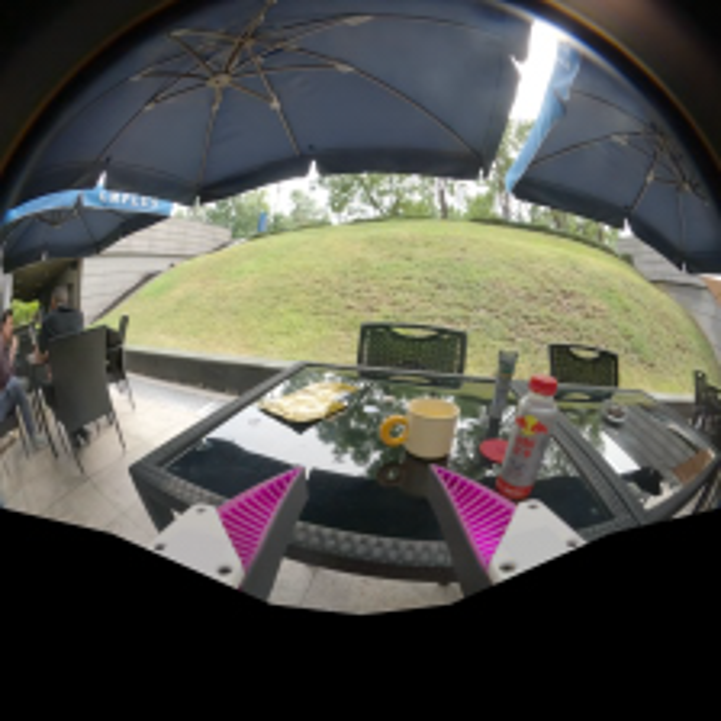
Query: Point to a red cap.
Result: 542,384
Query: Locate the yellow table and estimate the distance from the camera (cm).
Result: There isn't a yellow table in this view.
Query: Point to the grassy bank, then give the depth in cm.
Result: 420,284, 375.6 centimetres
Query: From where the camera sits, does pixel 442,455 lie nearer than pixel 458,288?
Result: Yes
